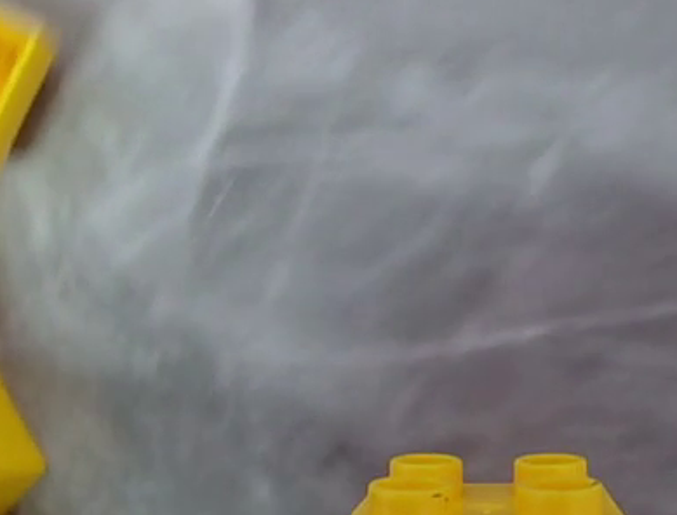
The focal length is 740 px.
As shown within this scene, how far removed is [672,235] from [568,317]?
2.4cm

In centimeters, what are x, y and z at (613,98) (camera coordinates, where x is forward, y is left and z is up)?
(12.6, -4.9, 2.9)

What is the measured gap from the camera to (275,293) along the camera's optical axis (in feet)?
0.454

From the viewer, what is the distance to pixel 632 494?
115mm

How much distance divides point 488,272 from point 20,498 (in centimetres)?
11.7

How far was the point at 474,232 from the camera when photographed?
0.129m

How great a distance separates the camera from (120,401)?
0.475 feet

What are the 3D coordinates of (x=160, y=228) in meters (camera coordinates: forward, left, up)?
(0.147, 0.037, 0.006)

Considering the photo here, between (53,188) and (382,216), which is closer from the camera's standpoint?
(382,216)

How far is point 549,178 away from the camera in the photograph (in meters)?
0.127

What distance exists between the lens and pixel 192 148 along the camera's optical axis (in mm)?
148

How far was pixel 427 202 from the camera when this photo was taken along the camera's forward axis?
0.132 metres

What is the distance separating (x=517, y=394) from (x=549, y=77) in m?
0.058

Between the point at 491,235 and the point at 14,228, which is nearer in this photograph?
the point at 491,235

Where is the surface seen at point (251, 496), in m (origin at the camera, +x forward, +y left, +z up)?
(0.134, 0.018, -0.045)

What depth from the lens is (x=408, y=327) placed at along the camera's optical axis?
0.427 ft

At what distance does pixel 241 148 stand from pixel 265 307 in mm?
32

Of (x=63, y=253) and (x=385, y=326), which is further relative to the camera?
(x=63, y=253)

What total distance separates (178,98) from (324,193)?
41 mm

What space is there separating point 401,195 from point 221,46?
52mm

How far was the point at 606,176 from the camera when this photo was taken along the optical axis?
124 mm
